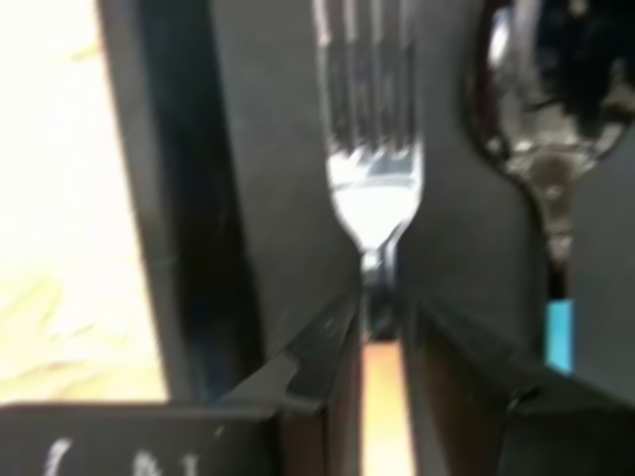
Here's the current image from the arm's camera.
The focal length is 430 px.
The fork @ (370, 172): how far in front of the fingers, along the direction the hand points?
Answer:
1.6 cm
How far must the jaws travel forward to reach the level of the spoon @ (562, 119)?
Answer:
1.1 cm
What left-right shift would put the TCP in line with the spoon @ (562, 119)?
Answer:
4.3 cm right
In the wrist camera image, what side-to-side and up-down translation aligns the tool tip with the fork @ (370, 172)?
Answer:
0.3 cm left, then 3.4 cm up
